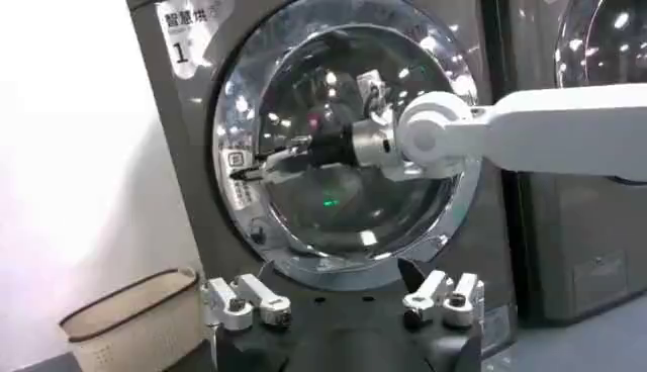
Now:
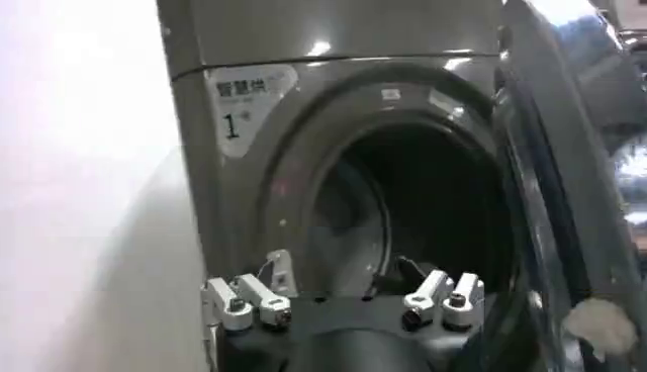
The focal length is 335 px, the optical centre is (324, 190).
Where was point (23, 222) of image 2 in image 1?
[59, 137]
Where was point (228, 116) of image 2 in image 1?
[177, 44]
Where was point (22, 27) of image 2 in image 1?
out of view
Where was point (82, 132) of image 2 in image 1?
[92, 54]
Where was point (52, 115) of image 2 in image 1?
[62, 38]
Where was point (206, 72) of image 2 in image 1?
[157, 5]
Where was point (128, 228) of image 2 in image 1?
[145, 141]
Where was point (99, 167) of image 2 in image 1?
[112, 86]
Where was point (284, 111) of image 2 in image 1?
[224, 36]
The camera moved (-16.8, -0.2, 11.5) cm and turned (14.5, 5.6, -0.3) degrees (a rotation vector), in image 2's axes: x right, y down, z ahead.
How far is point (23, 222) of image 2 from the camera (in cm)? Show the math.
Match in image 1: (59, 137)
Lens distortion: small
Corrected for the turn = (59, 137) rotated by (-14.5, -5.6, 0.3) degrees = (4, 220)
Shift in x = 4 - 23 = -19 px
Pixels from centre = 4 - 324 = -320 px
Depth = (focal length * move right - pixels from centre * move ahead) / shift = (335 * (-16.8) - (-320) * 11.5) / (-19) = (-5628 - (-3680)) / (-19) = -1948 / (-19) = 102.5 cm
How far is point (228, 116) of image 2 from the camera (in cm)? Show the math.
Match in image 1: (177, 44)
Lens distortion: small
Corrected for the turn = (177, 44) rotated by (-14.5, -5.6, 0.3) degrees = (149, 132)
Shift in x = 149 - 228 = -79 px
Pixels from centre = 149 - 324 = -175 px
Depth = (focal length * move right - pixels from centre * move ahead) / shift = (335 * (-16.8) - (-175) * 11.5) / (-79) = (-5628 - (-2012.5)) / (-79) = -3615.5 / (-79) = 45.8 cm
